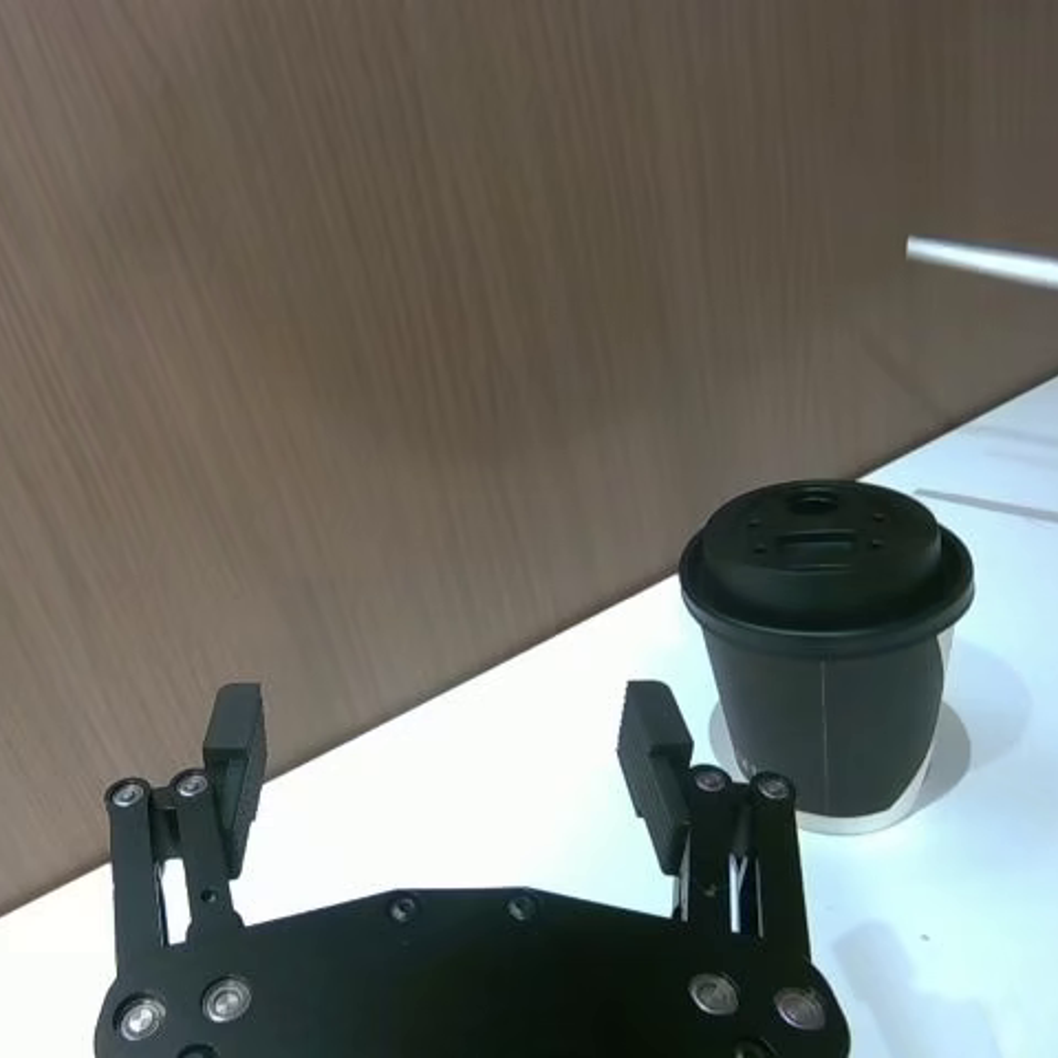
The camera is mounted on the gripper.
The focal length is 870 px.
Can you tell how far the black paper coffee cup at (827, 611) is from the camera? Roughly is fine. The depth of the black paper coffee cup at (827, 611) is 262 mm.
